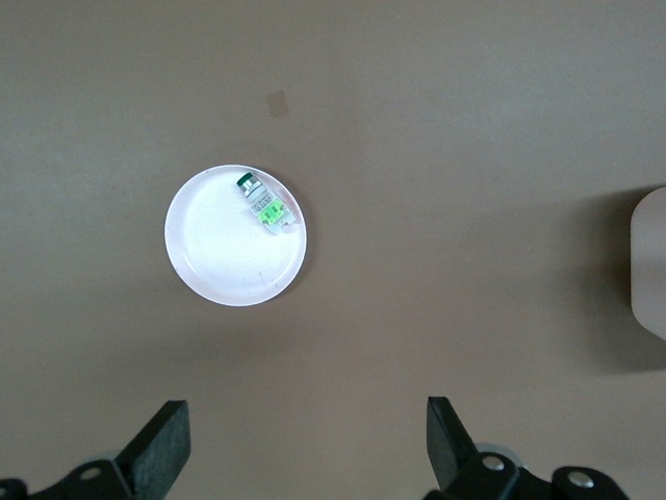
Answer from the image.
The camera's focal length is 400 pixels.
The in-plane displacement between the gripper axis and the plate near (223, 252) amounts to 14.3 cm left and 3.1 cm up.
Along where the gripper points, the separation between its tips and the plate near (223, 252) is 38.4 cm.
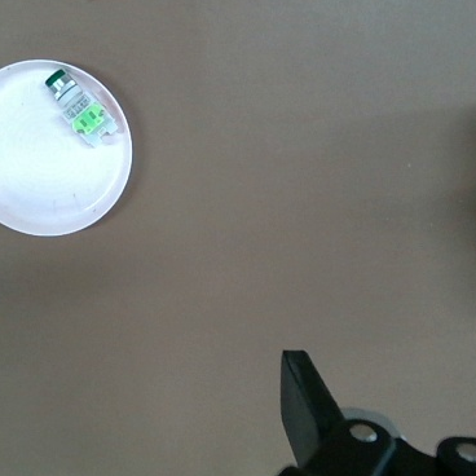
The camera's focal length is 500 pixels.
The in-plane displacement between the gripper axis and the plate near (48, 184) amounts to 12.0 cm left and 1.7 cm up.
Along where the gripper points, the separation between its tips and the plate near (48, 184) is 38.3 cm.
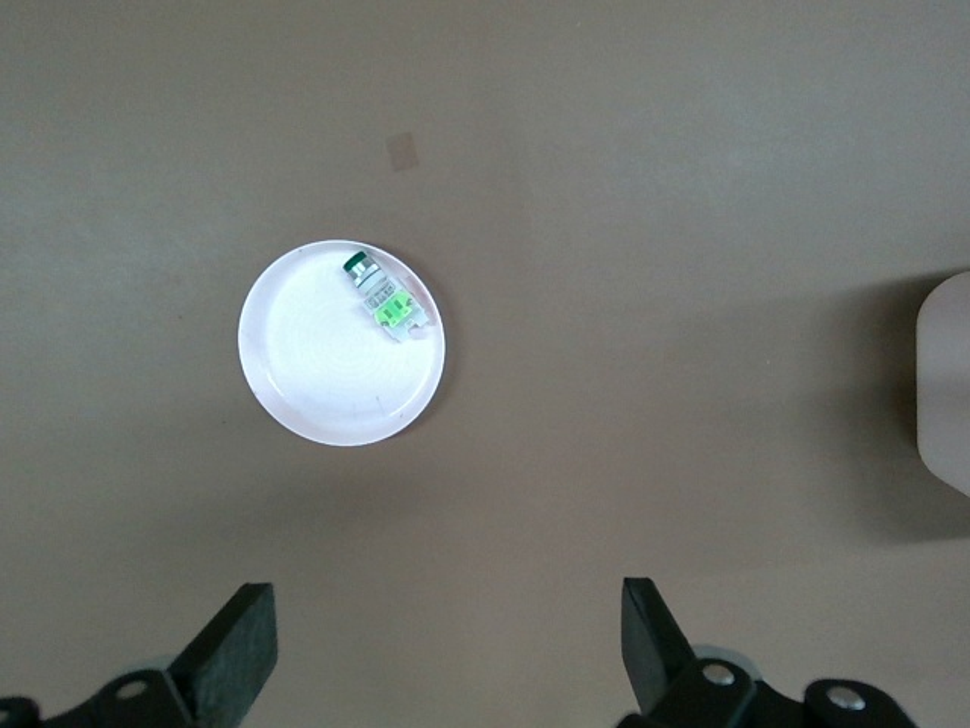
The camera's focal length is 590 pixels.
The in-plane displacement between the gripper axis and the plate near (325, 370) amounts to 14.3 cm left and 2.8 cm up.
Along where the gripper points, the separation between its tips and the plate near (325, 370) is 38.4 cm.
